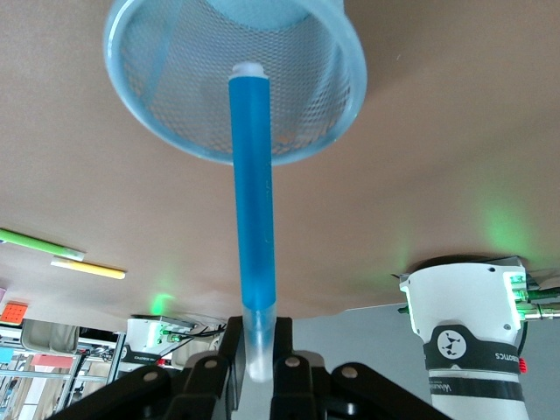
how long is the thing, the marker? 13.9cm
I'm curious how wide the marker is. 1.5cm
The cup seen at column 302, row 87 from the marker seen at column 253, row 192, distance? 6.5cm
